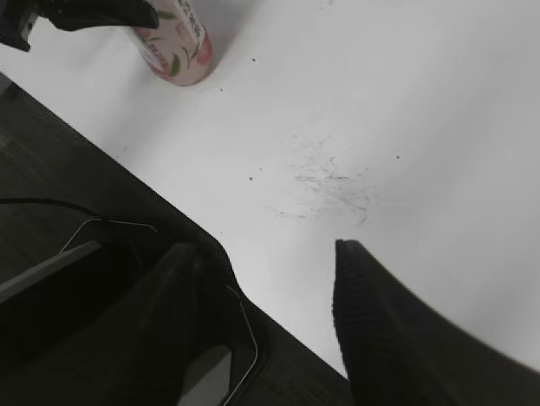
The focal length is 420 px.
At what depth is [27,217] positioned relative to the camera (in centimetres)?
132.9

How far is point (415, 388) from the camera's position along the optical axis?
6.4 cm

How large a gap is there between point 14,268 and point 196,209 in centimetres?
116.8

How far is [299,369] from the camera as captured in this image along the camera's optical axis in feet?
3.651

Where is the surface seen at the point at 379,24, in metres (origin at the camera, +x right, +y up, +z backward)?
(0.106, 0.174, -0.410)

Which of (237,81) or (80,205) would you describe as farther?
(80,205)

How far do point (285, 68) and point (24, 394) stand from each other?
0.392 meters

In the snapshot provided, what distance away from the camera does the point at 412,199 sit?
1.272ft

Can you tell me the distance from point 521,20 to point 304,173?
0.249 m

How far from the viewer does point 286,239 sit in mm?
395

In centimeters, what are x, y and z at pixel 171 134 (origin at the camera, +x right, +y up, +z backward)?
(-9.8, 6.7, -41.8)

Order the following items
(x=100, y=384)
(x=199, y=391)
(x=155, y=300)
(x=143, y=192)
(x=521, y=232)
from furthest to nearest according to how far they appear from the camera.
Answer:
(x=143, y=192)
(x=199, y=391)
(x=521, y=232)
(x=155, y=300)
(x=100, y=384)

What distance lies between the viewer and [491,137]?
0.387 m

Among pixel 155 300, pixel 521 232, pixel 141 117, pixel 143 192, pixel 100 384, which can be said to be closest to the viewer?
pixel 100 384

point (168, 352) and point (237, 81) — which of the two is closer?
point (168, 352)

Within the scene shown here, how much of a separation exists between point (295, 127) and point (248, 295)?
0.164 metres

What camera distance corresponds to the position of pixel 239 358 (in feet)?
3.376

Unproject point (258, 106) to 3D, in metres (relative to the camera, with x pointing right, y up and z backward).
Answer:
(-0.011, 0.095, -0.412)

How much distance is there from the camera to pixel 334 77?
408 millimetres

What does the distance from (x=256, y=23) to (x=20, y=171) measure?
1210 mm

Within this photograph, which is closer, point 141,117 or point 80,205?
point 141,117

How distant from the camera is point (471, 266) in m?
0.376

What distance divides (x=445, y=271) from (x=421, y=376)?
1.122 feet
